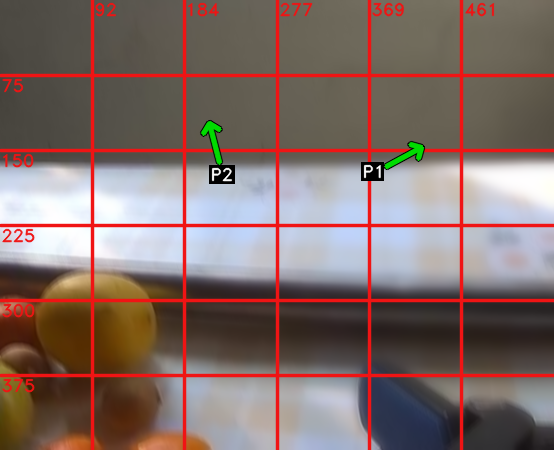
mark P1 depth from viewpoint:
1.72 m
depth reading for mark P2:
1.76 m
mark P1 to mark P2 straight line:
0.60 m
